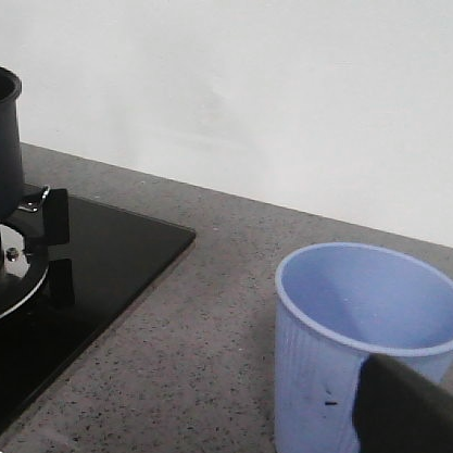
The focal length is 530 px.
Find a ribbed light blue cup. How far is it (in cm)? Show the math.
Pixel: (354, 301)
Opposite edges: (276, 447), (405, 254)
Span in the image = √((405 − 276)² + (447 − 254)²) = 232 px
True span ≈ 11.9 cm
Distance = focal length × true span ÷ span in the image = 530 × 11.9 ÷ 232 = 27.2 cm
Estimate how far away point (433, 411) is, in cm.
8.1
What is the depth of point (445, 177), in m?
0.467
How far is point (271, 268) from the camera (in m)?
0.451
